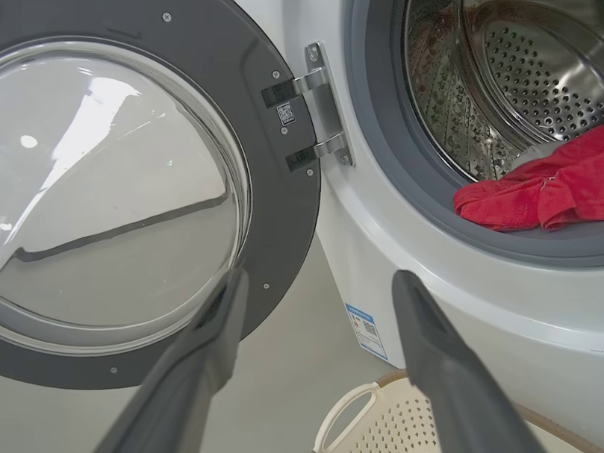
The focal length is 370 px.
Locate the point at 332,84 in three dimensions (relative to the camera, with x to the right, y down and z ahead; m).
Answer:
(0.032, -0.145, 0.368)

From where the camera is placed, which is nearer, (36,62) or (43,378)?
(36,62)

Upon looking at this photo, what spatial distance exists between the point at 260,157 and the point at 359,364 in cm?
41.6

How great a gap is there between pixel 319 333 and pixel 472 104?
480 millimetres

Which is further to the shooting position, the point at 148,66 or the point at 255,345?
the point at 255,345

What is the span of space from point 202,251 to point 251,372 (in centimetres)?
38.9

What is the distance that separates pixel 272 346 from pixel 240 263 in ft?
1.269

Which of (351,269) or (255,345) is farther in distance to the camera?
(255,345)

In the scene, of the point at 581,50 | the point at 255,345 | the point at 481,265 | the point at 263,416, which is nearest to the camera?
the point at 481,265

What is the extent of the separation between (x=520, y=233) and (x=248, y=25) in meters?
0.312

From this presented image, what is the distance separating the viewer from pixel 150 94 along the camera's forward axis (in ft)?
1.024

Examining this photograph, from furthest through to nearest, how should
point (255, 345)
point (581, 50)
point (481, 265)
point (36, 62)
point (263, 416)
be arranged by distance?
1. point (255, 345)
2. point (263, 416)
3. point (581, 50)
4. point (481, 265)
5. point (36, 62)

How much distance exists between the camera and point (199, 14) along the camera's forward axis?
306 mm

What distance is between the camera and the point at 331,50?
1.149 ft

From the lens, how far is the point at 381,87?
1.145ft

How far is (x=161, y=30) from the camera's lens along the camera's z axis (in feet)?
0.993

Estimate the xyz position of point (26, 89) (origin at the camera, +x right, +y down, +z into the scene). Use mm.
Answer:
(-224, -112, 289)

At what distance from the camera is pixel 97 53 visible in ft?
0.972

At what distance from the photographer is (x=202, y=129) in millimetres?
333

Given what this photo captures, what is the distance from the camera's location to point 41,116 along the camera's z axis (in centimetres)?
29.5

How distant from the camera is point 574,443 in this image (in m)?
0.309

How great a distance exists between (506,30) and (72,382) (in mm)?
667

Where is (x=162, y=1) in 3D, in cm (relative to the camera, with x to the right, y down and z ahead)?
(-11.6, -18.7, 29.5)
